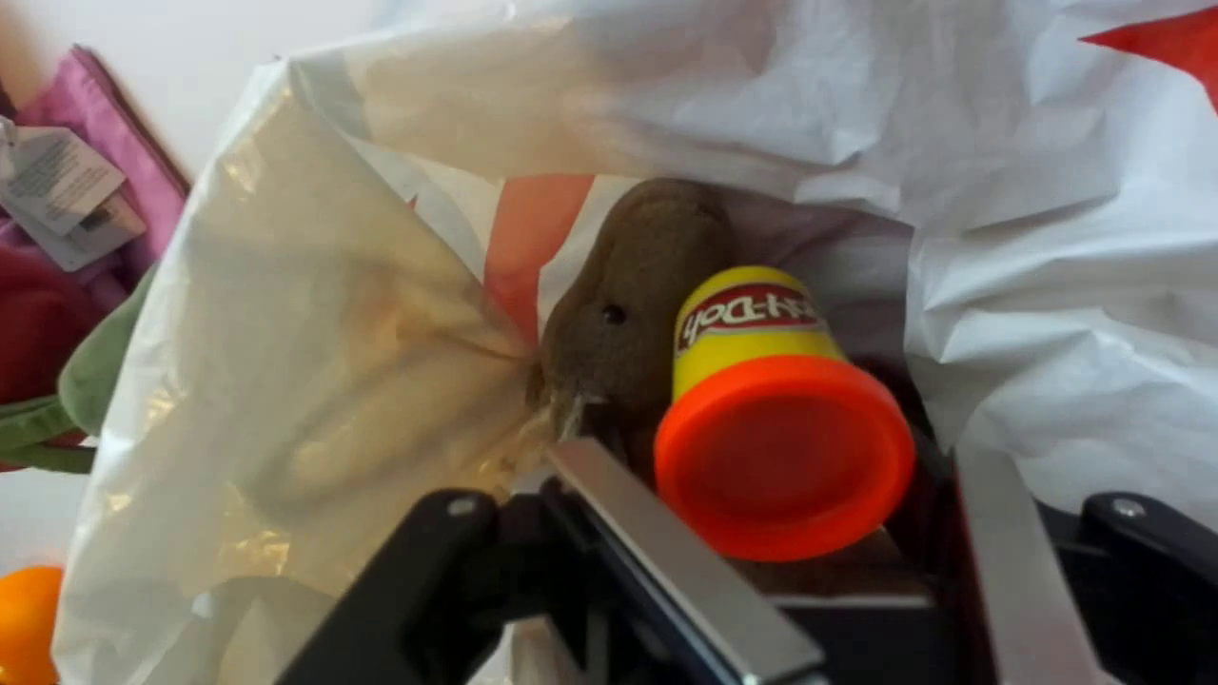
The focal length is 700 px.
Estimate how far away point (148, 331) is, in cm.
16.3
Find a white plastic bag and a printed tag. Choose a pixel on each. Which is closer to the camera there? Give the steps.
White plastic bag: at (995, 141), depth ~ 15.6 cm
Printed tag: at (57, 177), depth ~ 26.8 cm
Depths: 15.6 < 26.8
Closer to the camera: white plastic bag
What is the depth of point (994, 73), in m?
0.153
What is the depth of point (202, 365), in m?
0.169
